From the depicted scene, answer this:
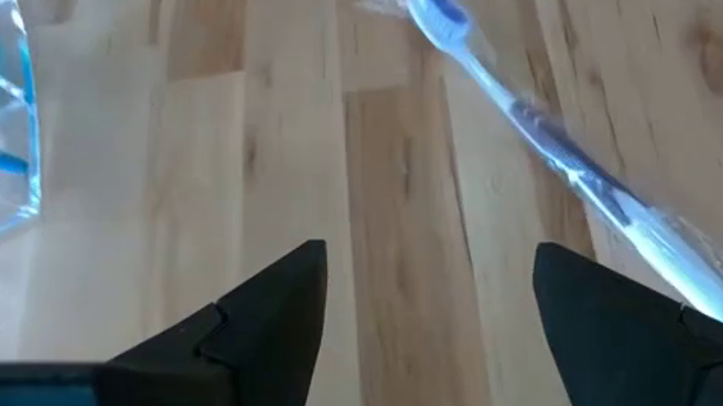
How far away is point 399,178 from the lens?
0.195 meters

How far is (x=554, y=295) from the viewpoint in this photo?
0.093 m

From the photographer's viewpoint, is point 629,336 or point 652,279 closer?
point 629,336

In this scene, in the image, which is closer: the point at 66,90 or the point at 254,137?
the point at 254,137

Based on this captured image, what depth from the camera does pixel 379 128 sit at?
0.203 meters

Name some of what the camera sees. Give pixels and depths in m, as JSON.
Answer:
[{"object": "wrapped toothbrush", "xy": [563, 163], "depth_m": 0.176}]

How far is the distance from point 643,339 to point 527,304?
108mm

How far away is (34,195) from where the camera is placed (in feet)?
0.724

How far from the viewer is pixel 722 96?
0.598 ft

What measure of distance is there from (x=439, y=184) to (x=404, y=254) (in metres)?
0.031

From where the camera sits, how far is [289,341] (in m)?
0.082

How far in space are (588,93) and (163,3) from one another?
20.3 centimetres

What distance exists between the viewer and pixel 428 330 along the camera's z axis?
0.175 m

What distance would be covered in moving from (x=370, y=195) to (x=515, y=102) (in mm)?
67

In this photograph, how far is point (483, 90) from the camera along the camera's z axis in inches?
7.88

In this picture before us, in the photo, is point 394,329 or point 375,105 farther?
point 375,105

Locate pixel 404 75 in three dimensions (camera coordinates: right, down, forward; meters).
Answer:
(0.018, -0.055, 0.209)

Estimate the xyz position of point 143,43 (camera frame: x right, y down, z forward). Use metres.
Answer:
(-0.104, -0.077, 0.238)
